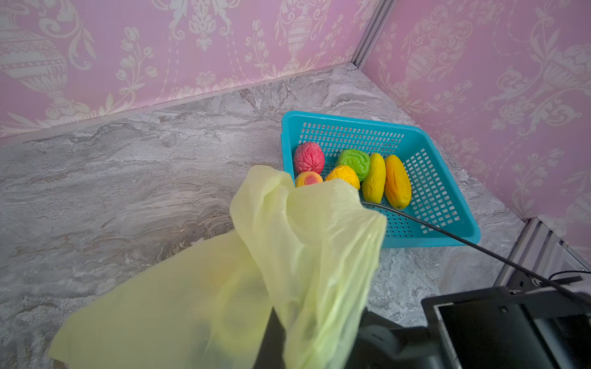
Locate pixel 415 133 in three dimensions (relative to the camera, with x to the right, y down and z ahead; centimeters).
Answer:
(28.0, -11.1, 51.4)

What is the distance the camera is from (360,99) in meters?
0.71

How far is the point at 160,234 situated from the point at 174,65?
1.128 feet

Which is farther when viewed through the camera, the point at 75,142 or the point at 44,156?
the point at 75,142

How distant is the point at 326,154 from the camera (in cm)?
51.5

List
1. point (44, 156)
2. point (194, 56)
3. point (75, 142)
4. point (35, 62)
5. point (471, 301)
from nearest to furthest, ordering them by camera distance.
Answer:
point (471, 301) < point (35, 62) < point (44, 156) < point (75, 142) < point (194, 56)

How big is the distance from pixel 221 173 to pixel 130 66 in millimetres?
267

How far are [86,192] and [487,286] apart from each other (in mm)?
794

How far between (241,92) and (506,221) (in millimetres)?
781

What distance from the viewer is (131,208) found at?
365 mm

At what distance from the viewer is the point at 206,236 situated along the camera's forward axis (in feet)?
1.23

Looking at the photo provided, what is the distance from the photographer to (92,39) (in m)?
0.35

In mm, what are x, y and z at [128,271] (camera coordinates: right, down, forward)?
(-251, 122, 322)

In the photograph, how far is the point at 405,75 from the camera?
2.474 feet

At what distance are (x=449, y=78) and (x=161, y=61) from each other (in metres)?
0.79

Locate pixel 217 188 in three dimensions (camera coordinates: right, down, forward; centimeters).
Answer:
(-15.5, 0.7, 42.5)

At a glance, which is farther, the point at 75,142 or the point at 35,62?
the point at 75,142

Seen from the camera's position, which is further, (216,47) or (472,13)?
(472,13)

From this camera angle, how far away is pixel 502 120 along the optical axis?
612 millimetres

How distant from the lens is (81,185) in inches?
14.25

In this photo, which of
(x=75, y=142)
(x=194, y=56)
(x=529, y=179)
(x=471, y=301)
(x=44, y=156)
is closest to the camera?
(x=471, y=301)

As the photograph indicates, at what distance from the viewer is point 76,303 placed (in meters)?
0.29

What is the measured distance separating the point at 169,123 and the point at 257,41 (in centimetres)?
29.0
